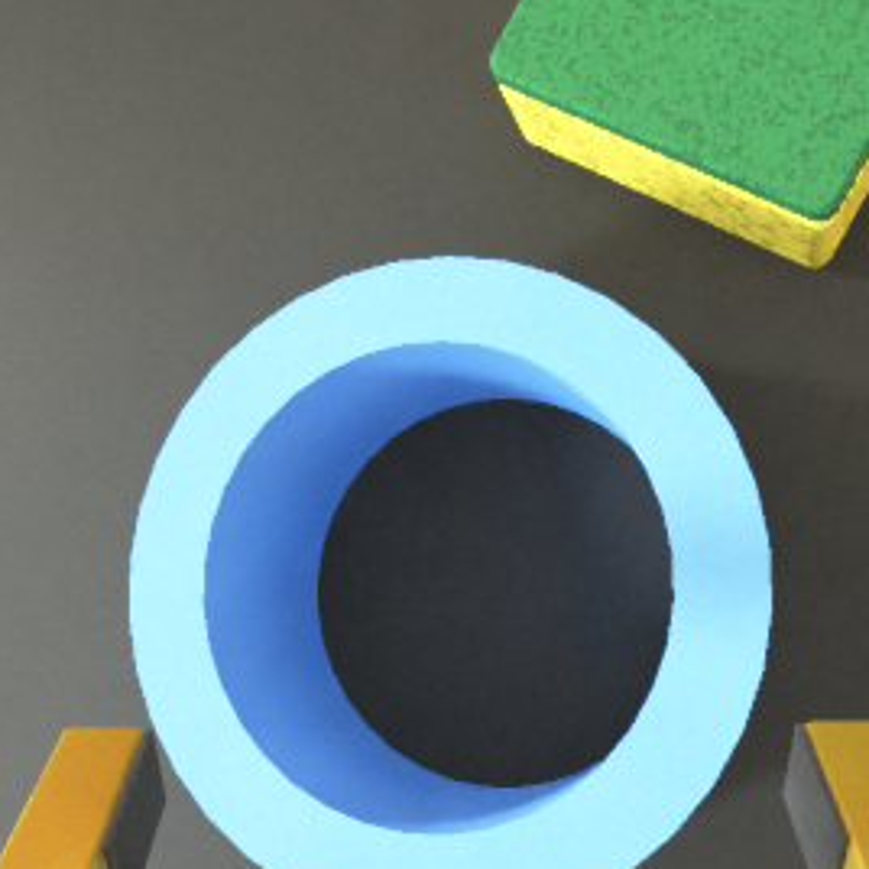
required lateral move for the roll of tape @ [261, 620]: left
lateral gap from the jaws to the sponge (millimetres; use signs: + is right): 47
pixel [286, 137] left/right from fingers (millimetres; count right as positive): -40
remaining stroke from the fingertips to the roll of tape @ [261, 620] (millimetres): 63
